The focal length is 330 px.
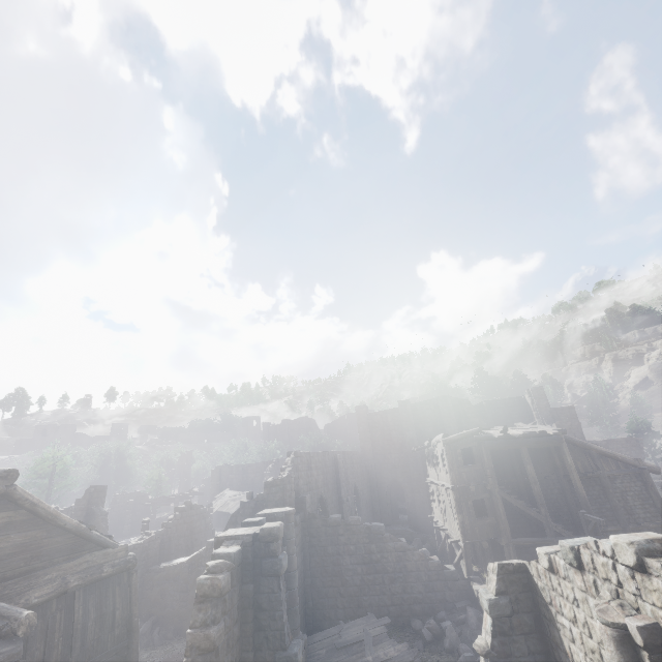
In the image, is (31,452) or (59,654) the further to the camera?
(31,452)

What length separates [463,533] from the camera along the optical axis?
18578 millimetres

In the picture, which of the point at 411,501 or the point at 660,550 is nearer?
the point at 660,550

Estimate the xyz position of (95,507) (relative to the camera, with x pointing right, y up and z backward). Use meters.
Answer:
(-16.47, -12.35, -23.17)

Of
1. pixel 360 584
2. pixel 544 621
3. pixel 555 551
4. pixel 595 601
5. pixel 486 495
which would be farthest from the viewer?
pixel 486 495

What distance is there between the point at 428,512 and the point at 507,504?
14.1m

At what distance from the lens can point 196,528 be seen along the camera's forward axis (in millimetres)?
24625

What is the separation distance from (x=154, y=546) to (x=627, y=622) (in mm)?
23746

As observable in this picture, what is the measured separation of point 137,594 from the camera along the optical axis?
11.9 m

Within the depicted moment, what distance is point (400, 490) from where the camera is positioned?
42.8m

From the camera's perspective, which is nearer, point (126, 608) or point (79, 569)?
point (79, 569)

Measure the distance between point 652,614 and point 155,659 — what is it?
67.3ft

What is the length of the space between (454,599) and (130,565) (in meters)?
15.7

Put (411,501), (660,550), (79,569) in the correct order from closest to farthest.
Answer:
1. (660,550)
2. (79,569)
3. (411,501)

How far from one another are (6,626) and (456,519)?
19.2m

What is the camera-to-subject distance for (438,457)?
23078 millimetres

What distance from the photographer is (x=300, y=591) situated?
17.0m

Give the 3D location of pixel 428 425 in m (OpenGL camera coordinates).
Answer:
(10.47, -10.13, -35.44)

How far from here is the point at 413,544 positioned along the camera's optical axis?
29031 millimetres

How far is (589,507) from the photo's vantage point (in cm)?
1820

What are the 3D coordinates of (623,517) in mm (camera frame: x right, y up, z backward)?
(17187, -10982, -19469)

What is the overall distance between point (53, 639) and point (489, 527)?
1934cm

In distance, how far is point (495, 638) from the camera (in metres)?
9.48
